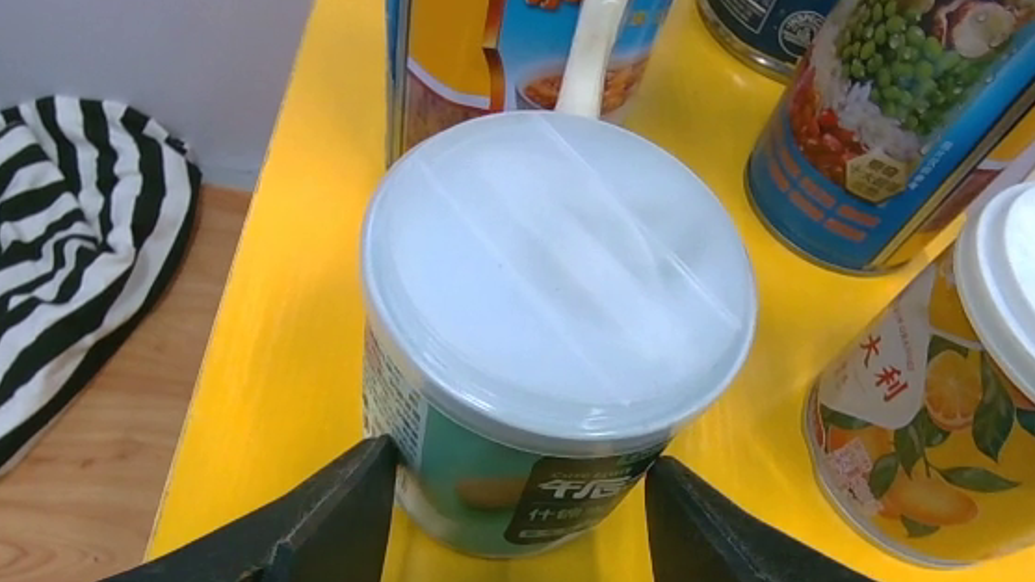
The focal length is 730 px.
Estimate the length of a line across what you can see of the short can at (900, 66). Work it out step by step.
Actual size ≈ 5.6 cm
Edge pixels: (828, 20), (1008, 135)
Apparent size = √((1008 − 828)² + (135 − 20)²) = 214 px
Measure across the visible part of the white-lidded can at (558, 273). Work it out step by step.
Actual size ≈ 8.0 cm
Edge pixels: (556, 113), (562, 539)
Apparent size = √((562 − 556)² + (539 − 113)²) = 426 px
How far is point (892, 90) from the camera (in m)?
0.181
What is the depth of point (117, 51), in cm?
56.6
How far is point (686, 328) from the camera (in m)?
0.109
